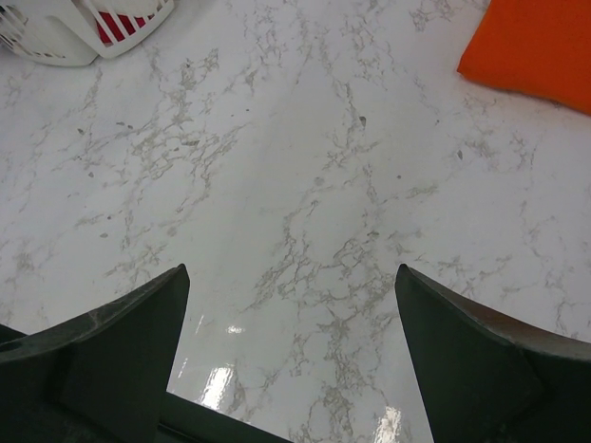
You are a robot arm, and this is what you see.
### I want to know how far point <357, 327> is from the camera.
38cm.

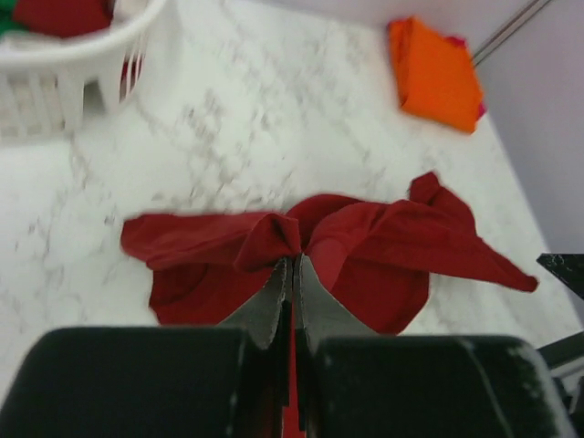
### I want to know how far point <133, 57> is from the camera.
39cm.

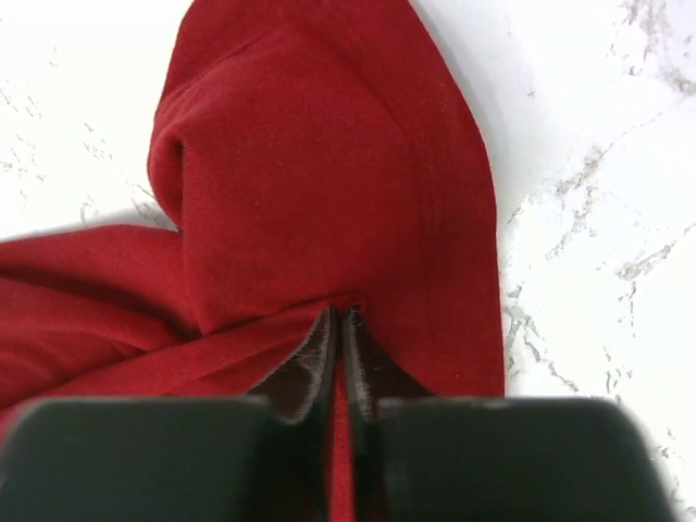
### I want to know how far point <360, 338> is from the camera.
11cm.

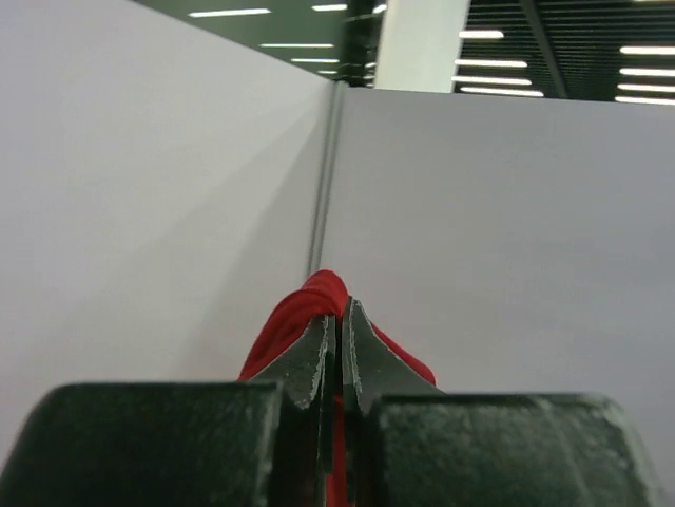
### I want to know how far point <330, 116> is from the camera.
99cm.

